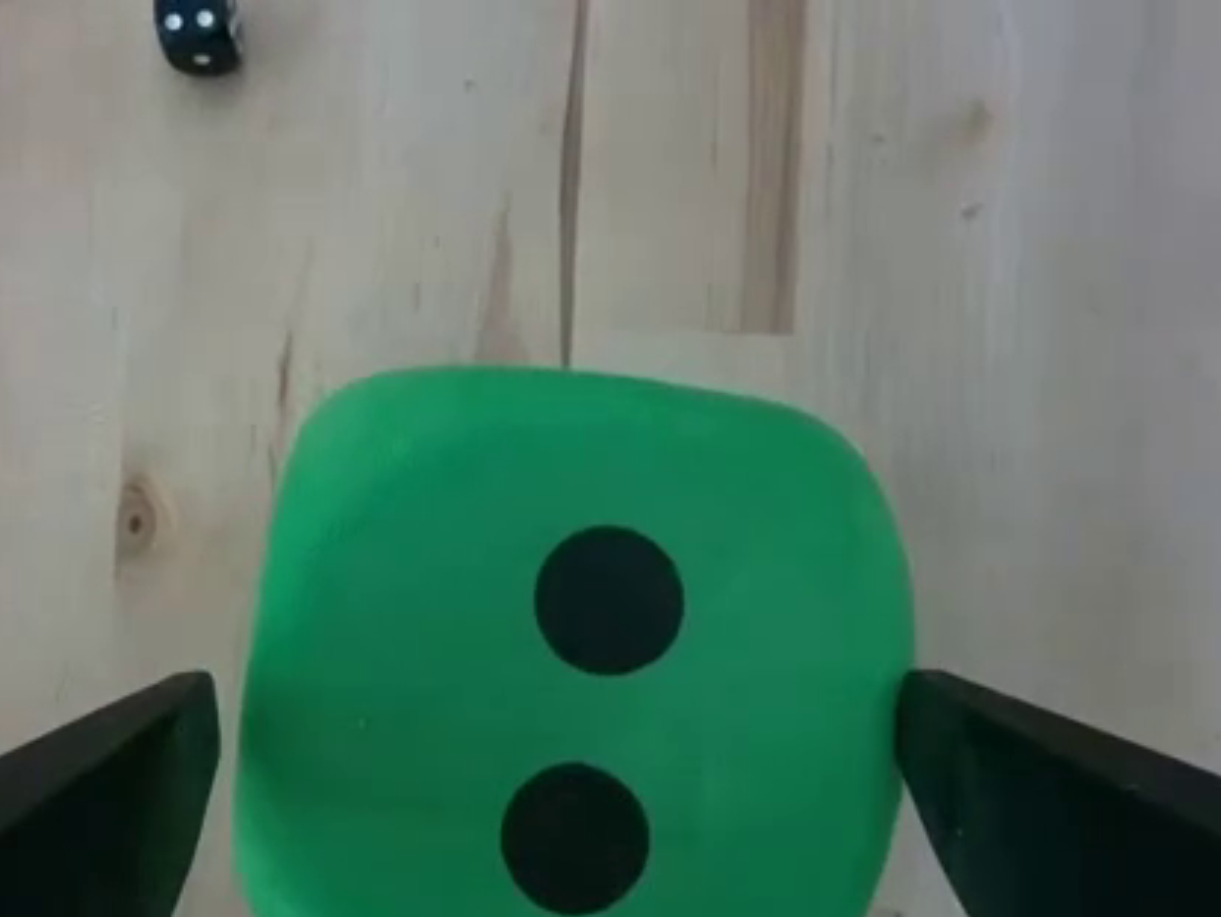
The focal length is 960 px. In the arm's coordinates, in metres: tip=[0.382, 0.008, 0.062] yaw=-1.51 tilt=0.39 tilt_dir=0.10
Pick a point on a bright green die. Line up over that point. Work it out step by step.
Bright green die: pixel (573, 735)
Where the gripper would land: (562, 705)
Gap right in the image ≈ 0.001 m
Gap up in the image ≈ -0.003 m
Image right, in the arm's axes = (cos(yaw), sin(yaw)) = (cos(-1.51), sin(-1.51)) = (0.061, -0.998)
Image up, in the arm's axes = (-sin(yaw), cos(yaw)) = (0.998, 0.061)
Move = gap right · image right + gap up · image up = 0.001 · (0.061, -0.998) + (-0.003) · (0.998, 0.061) = (-0.003, -0.001) m
Goal = tip + move = (0.382, 0.008) + (-0.003, -0.001) = (0.379, 0.007) m
Distance to move = √((-0.003)² + (-0.001)²) = 0.003 m
Lined up to begin with (within 0.02 m)? 0.003 < 0.02, so yes
